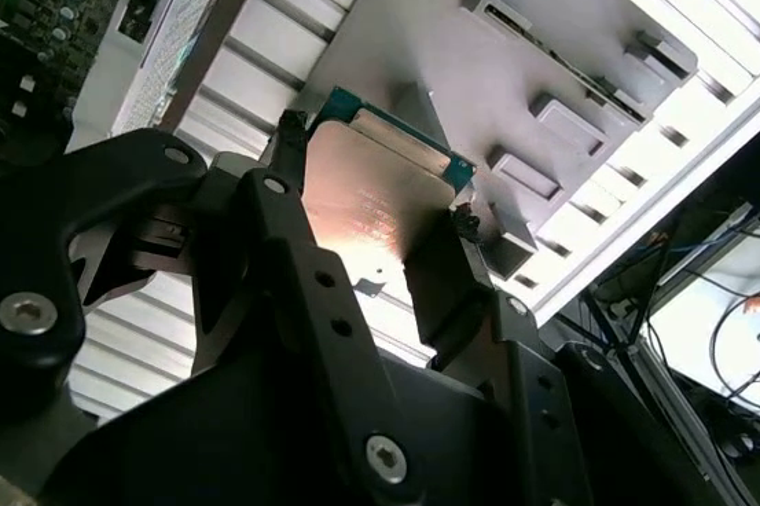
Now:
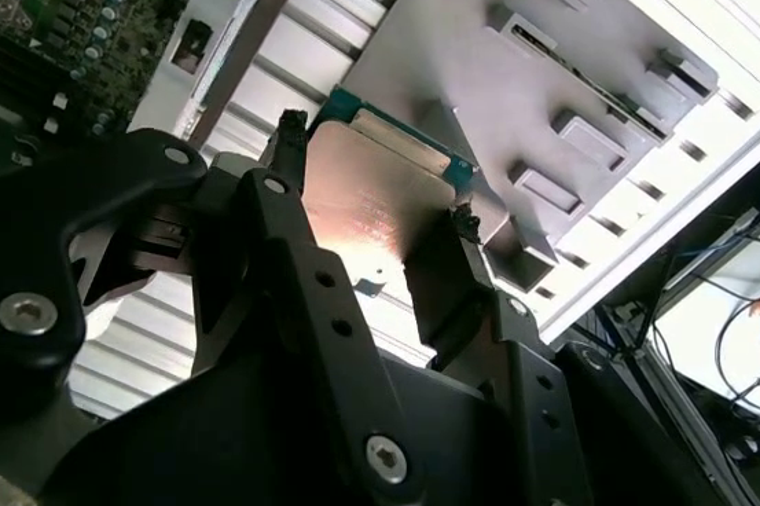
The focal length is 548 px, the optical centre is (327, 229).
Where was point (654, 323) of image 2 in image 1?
[649, 320]
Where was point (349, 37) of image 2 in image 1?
[322, 19]
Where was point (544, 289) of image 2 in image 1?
[526, 278]
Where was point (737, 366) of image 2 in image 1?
[732, 363]
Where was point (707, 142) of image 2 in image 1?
[688, 127]
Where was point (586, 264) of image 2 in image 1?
[568, 253]
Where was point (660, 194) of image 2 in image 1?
[641, 180]
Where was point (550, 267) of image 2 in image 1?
[529, 254]
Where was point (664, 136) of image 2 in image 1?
[643, 120]
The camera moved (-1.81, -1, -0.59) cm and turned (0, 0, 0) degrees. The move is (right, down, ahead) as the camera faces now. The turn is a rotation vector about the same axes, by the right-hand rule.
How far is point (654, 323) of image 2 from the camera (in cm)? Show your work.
Same point in image 1: (649, 320)
Lens distortion: small
With the camera's turn undone = (649, 320) rotated by (0, 0, 0) degrees = (649, 320)
Parallax in x = 649 − 654 = -5 px, too small to triangulate
Depth by eye ≈ 138.9 cm
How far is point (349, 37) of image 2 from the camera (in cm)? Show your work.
Same point in image 1: (322, 19)
Lens distortion: small
With the camera's turn undone = (322, 19) rotated by (0, 0, 0) degrees = (322, 19)
Parallax in x = 322 − 349 = -27 px
Pixels from centre = 322 − 327 = -5 px
Depth = (focal length × move right − pixels from centre × move ahead) / parallax = (548 × (-1.81) − (-5) × (-0.59)) / (-27) = (-991.88 − 2.95) / (-27) = -994.83 / (-27) = 36.8 cm
